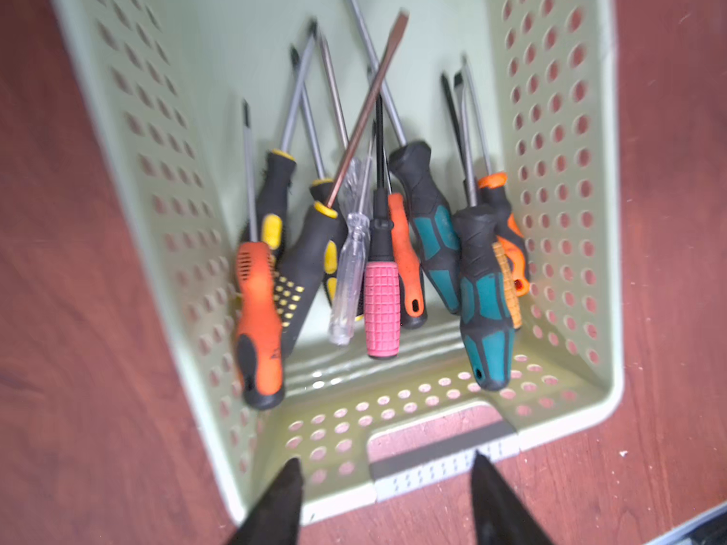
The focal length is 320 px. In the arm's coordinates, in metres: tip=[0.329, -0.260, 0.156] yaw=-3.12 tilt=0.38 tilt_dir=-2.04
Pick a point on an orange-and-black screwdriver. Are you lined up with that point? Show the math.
Orange-and-black screwdriver: pixel (258, 307)
Where the gripper would land: (355, 328)
Offset right in the image ~ -0.055 m
Offset up in the image ~ 0.026 m
Image right, in the arm's axes = (cos(yaw), sin(yaw)) = (cos(-3.12), sin(-3.12)) = (-1.000, -0.022)
Image up, in the arm's axes = (-sin(yaw), cos(yaw)) = (0.022, -1.000)
Move = offset right * image right + offset up * image up = -0.055 * (-1.000, -0.022) + 0.026 * (0.022, -1.000) = (0.056, -0.025) m
Goal = tip + move = (0.329, -0.260) + (0.056, -0.025) = (0.385, -0.285) m
Distance to move = sqrt(0.056**2 + (-0.025)**2) = 0.061 m
Lined up (within 0.02 m)? 0.061 >= 0.02, so no
